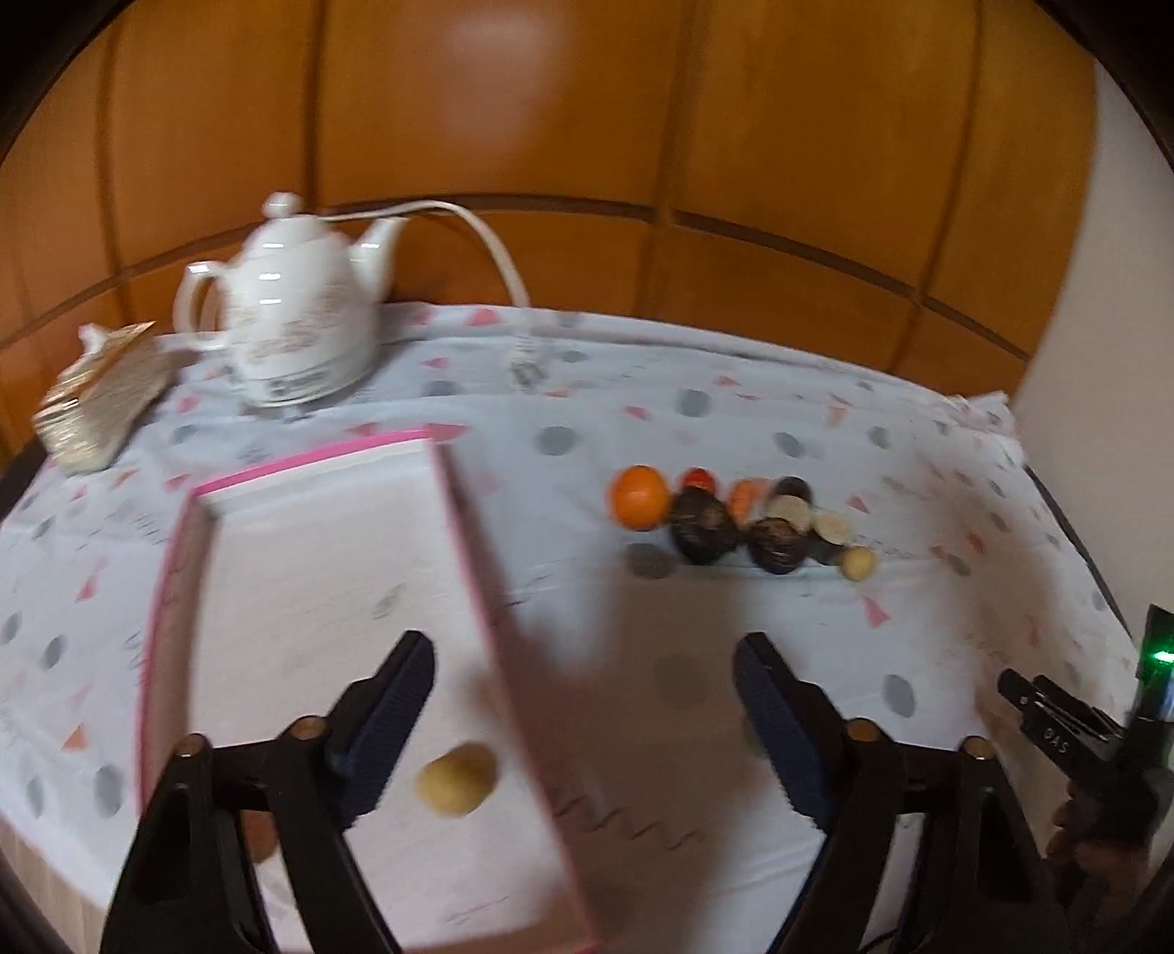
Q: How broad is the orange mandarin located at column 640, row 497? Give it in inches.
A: 1.5 in.
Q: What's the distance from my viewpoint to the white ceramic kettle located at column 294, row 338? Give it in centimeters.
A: 28.9 cm.
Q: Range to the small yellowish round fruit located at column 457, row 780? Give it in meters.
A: 0.142 m.
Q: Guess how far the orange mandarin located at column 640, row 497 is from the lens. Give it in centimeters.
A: 25.8 cm.
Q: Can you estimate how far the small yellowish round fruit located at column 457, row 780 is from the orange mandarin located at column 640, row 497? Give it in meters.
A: 0.177 m.
